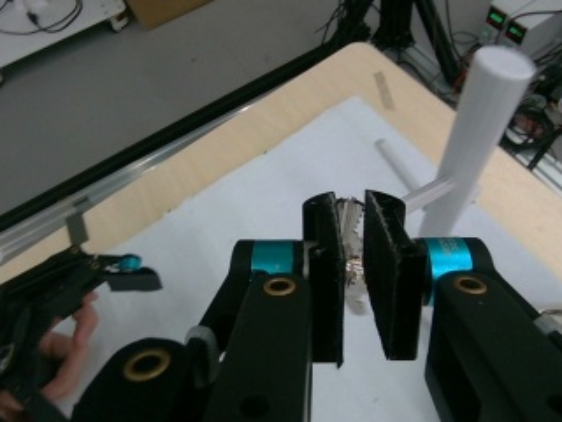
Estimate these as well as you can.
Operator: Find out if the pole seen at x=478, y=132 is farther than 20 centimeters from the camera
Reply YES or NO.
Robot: NO
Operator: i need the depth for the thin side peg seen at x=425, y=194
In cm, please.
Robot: about 18.9 centimeters
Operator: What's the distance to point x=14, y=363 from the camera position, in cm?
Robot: about 25.5 centimeters
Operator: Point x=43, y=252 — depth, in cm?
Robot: about 45.4 centimeters
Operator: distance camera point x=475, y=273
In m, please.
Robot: about 0.070 meters
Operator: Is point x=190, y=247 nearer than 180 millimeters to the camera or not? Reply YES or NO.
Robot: NO
